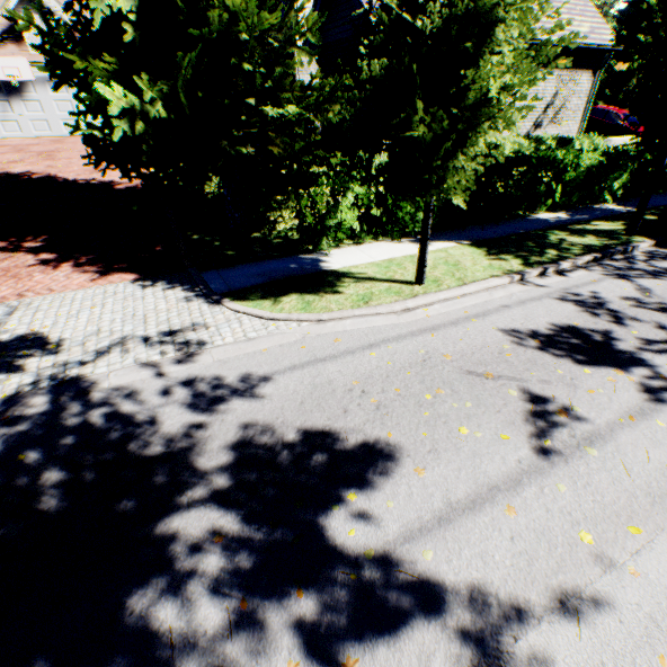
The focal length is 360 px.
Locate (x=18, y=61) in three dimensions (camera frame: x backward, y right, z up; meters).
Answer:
(-19.48, -16.44, 14.23)

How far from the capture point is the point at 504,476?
3.60 meters

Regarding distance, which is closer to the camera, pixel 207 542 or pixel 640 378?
pixel 207 542

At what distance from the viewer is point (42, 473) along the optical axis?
375 cm

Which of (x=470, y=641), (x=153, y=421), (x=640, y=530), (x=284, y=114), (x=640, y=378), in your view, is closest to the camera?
(x=470, y=641)

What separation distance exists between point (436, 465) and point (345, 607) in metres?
1.58

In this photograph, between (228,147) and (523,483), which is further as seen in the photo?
(228,147)

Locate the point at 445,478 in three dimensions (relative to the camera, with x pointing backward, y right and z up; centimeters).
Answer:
(-359, 113, -146)

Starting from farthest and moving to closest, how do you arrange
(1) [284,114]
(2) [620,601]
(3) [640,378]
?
(1) [284,114]
(3) [640,378]
(2) [620,601]

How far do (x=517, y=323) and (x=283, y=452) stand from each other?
14.9 feet

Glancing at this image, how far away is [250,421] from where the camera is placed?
4.29 m

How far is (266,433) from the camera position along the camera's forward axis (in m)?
4.14

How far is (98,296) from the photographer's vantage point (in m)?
7.15

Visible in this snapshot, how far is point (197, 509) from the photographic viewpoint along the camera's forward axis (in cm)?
338

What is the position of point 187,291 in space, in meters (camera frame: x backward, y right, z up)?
(-7.25, -2.88, 0.84)

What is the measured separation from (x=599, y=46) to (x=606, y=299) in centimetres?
1343

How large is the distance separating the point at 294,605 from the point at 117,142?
779 centimetres

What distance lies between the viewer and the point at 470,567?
9.48 feet

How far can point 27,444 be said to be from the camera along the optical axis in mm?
4072

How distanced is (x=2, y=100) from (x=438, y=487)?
2907cm

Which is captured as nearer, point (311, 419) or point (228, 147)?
point (311, 419)

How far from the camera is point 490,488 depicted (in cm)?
348

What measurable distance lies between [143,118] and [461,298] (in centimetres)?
681
